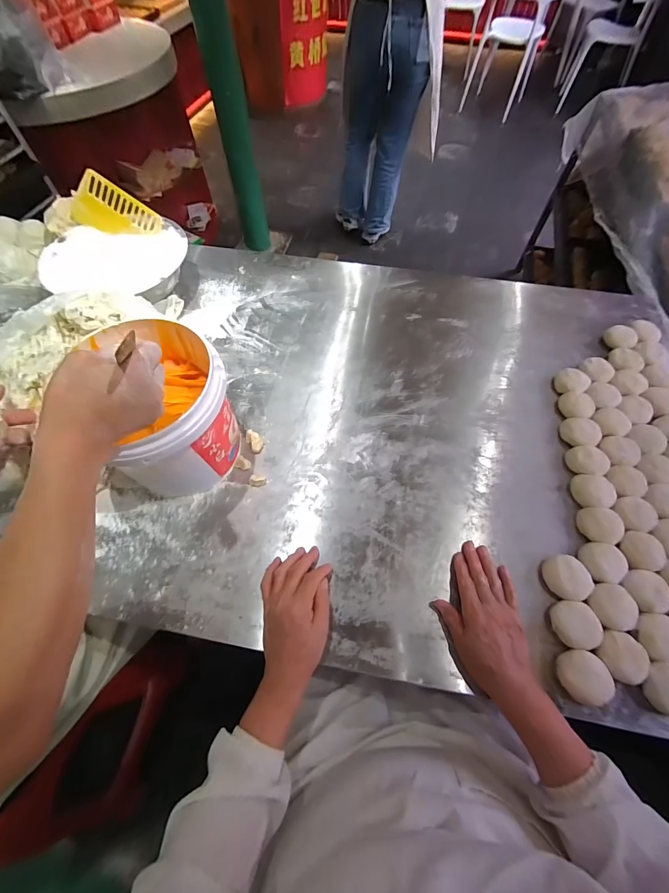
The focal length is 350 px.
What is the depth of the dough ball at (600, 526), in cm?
51.8
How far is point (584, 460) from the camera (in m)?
0.55
